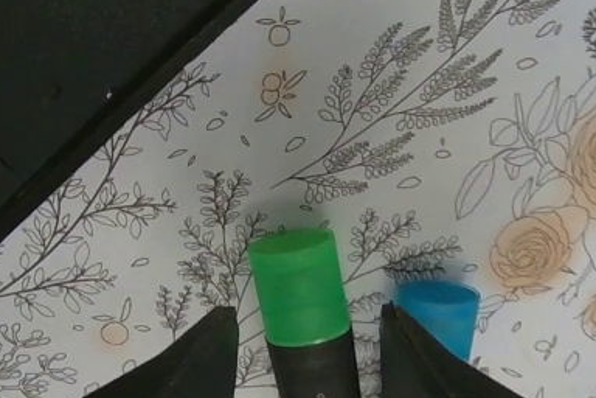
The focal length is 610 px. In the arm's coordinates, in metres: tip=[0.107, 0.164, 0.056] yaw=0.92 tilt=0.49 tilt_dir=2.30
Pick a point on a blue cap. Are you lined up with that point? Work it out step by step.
Blue cap: at (444, 307)
Where the gripper would land: (298, 266)
Offset right in the image ≈ 0.044 m
Offset up in the image ≈ -0.015 m
Image right, in the arm's axes = (cos(yaw), sin(yaw)) = (cos(0.92), sin(0.92)) = (0.606, 0.796)
Image up, in the arm's axes = (-sin(yaw), cos(yaw)) = (-0.796, 0.606)
Move = offset right · image right + offset up · image up = 0.044 · (0.606, 0.796) + (-0.015) · (-0.796, 0.606) = (0.039, 0.026) m
Goal = tip + move = (0.107, 0.164) + (0.039, 0.026) = (0.146, 0.190) m
Distance to move = √(0.039² + 0.026²) = 0.047 m
Lined up (within 0.02 m)? 0.047 ≥ 0.02, so no
